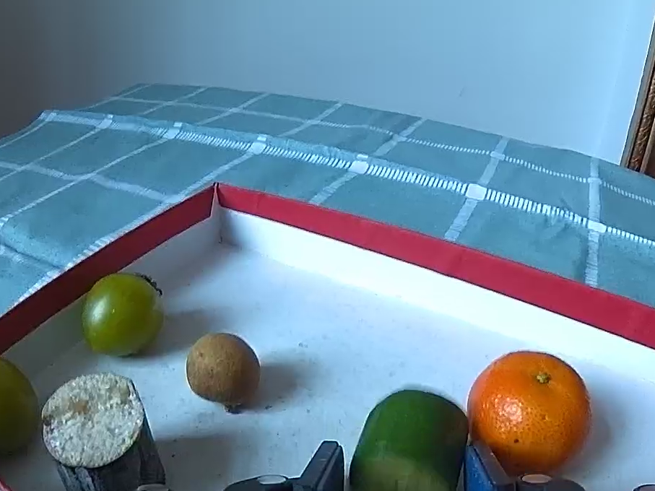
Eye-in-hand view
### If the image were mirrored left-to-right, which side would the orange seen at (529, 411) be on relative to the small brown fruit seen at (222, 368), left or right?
Left

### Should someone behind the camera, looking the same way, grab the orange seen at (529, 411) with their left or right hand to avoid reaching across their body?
Right

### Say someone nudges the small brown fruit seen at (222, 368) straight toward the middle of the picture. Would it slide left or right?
Right

